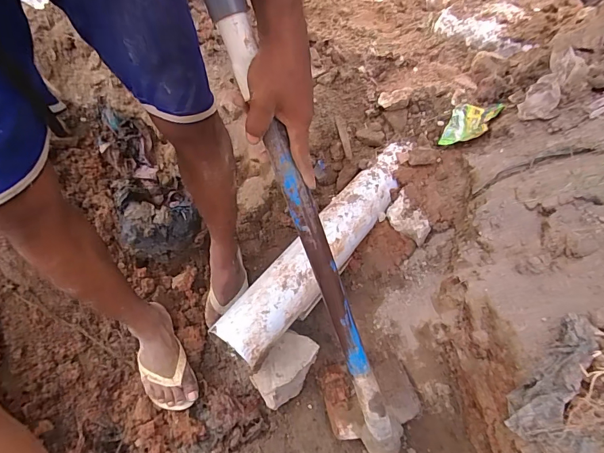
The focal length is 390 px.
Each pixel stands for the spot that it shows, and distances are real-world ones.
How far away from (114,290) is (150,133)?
0.507 m

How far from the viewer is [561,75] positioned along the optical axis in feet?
2.408

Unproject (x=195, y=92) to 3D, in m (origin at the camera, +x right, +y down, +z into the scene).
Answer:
(-0.155, -0.195, 0.568)

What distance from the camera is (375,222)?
0.919 meters

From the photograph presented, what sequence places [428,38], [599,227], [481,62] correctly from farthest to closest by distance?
[428,38]
[481,62]
[599,227]

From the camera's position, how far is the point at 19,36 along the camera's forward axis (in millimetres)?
508

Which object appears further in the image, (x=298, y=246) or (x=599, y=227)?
(x=298, y=246)

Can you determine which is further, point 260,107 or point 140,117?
point 140,117

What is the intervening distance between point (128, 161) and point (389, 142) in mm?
680

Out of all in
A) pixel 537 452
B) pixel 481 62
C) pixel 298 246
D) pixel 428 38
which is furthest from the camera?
pixel 428 38

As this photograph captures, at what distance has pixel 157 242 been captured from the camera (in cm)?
92.0

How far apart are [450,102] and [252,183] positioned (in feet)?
1.766

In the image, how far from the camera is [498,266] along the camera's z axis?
27.65 inches

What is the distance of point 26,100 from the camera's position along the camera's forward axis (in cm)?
50.7

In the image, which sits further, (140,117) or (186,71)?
(140,117)

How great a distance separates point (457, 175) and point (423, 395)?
49.0 cm

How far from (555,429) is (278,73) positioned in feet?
1.756

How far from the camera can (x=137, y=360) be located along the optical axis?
2.765 ft

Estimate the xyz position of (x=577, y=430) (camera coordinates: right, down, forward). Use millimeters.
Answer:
(331, 245, 468)

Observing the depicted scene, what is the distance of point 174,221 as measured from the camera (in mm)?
922

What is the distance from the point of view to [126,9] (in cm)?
49.7

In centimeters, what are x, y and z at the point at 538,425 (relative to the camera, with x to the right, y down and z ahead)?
(30.6, 25.7, 50.4)

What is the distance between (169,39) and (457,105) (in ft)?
2.334
